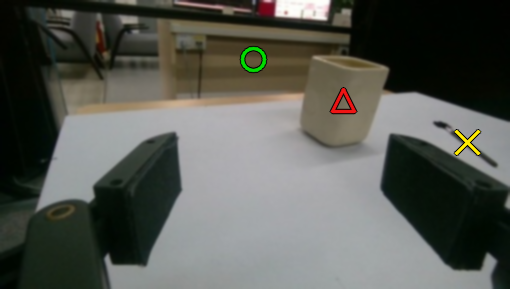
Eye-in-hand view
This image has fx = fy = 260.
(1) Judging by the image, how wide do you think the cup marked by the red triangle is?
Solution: 97 mm
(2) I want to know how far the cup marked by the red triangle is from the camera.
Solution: 324 mm
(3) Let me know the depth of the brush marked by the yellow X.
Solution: 423 mm
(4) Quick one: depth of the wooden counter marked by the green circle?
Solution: 1694 mm
